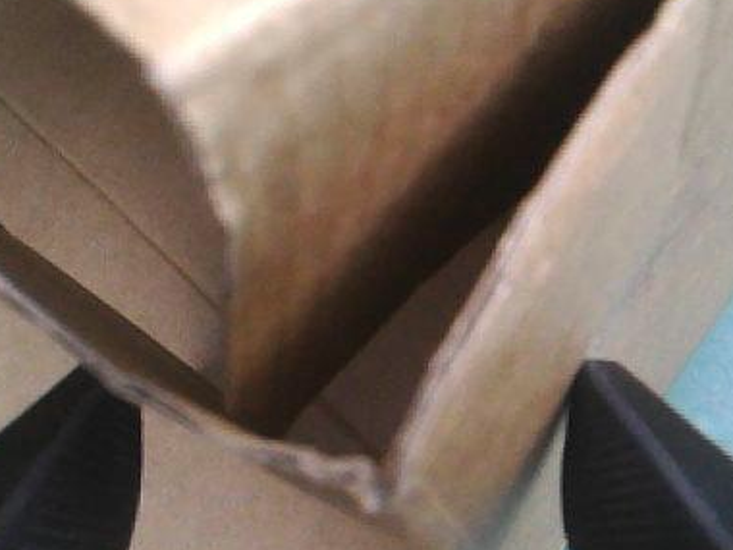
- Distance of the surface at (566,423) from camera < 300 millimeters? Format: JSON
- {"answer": true}
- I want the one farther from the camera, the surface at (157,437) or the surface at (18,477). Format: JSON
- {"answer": "surface at (157,437)"}
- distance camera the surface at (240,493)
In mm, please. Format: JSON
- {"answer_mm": 239}
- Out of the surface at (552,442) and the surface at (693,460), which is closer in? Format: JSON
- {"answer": "surface at (693,460)"}
